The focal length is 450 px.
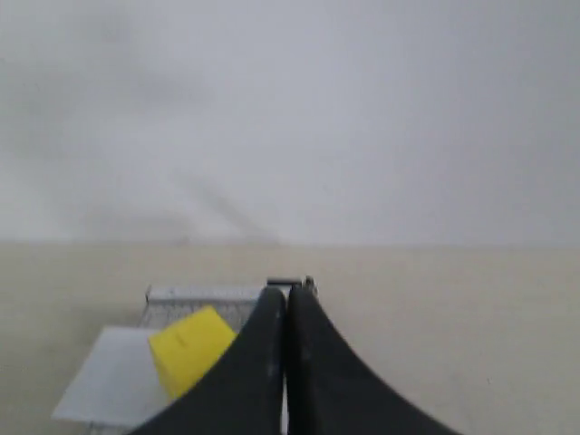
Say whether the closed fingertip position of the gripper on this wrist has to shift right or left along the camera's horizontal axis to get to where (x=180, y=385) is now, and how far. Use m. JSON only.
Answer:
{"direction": "left", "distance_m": 0.080}

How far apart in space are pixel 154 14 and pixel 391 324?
430 millimetres

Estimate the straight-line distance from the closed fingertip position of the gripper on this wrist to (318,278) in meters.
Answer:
0.465

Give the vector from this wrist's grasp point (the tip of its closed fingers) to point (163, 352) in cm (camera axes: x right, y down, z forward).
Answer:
(-10.0, 9.2, 24.2)

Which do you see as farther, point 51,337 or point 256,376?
point 51,337

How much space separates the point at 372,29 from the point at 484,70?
0.130 m

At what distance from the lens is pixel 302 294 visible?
11.0 centimetres

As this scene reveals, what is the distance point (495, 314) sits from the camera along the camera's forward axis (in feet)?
1.670

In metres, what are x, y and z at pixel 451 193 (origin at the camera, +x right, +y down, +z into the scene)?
(0.208, -0.007, 0.573)

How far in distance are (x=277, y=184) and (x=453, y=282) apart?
253 millimetres

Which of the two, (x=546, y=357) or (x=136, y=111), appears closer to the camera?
(x=546, y=357)

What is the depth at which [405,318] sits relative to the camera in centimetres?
51.0

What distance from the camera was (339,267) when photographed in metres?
0.594

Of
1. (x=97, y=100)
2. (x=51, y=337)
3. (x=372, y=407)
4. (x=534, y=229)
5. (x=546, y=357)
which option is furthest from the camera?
(x=534, y=229)

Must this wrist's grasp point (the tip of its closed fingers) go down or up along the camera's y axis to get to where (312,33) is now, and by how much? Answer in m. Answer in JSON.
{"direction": "up", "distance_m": 0.210}

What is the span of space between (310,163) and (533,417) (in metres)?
0.348

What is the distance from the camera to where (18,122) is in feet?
1.877

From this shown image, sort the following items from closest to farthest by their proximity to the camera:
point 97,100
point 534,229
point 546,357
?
point 546,357
point 97,100
point 534,229

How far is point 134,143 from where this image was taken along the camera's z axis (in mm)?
573

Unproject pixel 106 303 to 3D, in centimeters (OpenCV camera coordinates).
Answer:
(-22.5, 12.9, 55.6)

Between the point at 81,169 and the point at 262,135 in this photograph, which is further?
the point at 81,169

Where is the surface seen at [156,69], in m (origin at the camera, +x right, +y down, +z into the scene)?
(-0.153, -0.150, 0.519)

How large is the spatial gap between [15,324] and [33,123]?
0.810 ft

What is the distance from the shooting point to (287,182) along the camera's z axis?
58.5 centimetres

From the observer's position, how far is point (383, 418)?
0.063m

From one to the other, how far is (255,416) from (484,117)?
0.523 metres

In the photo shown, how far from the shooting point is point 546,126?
0.516 m
